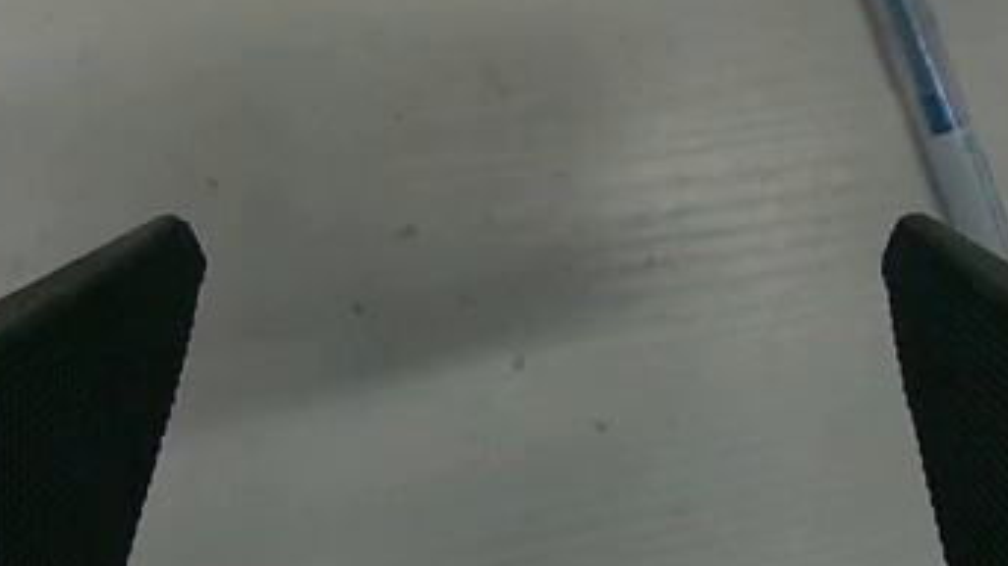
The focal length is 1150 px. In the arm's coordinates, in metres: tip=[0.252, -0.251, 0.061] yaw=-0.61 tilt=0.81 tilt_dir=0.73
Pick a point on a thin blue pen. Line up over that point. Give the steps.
Thin blue pen: pixel (926, 63)
Going straight down, the gripper lands at: (463, 238)
Error right in the image ~ 0.088 m
Error up in the image ~ 0.031 m
Image right, in the arm's axes = (cos(yaw), sin(yaw)) = (cos(-0.61), sin(-0.61)) = (0.820, -0.573)
Image up, in the arm's axes = (-sin(yaw), cos(yaw)) = (0.573, 0.820)
Move = error right * image right + error up * image up = 0.088 * (0.820, -0.573) + 0.031 * (0.573, 0.820) = (0.090, -0.025) m
Goal = tip + move = (0.252, -0.251) + (0.090, -0.025) = (0.342, -0.276) m
Distance to move = sqrt(0.090**2 + (-0.025)**2) = 0.093 m
Already lined up (within 0.02 m)? 0.093 >= 0.02, so no
